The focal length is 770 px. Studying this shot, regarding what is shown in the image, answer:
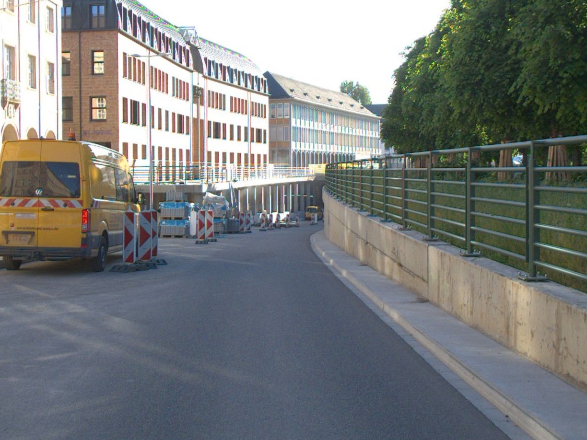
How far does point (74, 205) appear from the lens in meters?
14.4

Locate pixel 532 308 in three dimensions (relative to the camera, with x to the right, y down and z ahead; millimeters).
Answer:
(2088, 738, 7000)

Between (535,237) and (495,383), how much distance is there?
2.28m

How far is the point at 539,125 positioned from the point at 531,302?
21.2m

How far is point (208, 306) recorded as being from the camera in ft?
35.1

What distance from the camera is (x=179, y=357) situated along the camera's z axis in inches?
284

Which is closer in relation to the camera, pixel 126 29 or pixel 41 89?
pixel 41 89

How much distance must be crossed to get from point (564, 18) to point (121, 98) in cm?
5064

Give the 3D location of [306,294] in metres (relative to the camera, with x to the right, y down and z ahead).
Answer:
(0.19, 1.12, 12.30)

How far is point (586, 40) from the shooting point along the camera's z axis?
20730mm

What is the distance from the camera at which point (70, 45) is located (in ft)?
214

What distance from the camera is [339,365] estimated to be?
23.2 feet

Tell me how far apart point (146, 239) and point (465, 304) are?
936 centimetres

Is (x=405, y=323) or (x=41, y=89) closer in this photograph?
(x=405, y=323)

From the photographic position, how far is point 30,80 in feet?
160

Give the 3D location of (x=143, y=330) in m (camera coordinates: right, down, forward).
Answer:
(-1.71, 1.20, 8.79)

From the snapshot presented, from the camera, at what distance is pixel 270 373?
681cm

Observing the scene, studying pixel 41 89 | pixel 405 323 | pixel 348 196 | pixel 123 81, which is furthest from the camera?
pixel 123 81

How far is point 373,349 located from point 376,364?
804mm

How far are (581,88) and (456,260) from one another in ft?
41.9

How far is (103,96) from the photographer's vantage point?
65.1 metres

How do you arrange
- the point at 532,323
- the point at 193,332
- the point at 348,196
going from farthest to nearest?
the point at 348,196
the point at 193,332
the point at 532,323

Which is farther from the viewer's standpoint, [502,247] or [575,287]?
[502,247]
